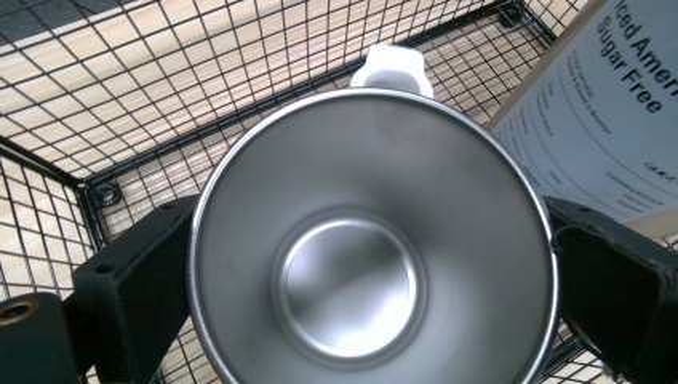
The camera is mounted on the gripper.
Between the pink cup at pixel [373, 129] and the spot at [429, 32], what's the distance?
I can't spot any pink cup.
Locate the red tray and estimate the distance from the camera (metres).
I can't see the red tray here.
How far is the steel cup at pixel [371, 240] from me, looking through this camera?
0.109 meters
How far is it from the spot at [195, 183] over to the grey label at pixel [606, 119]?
0.190 meters
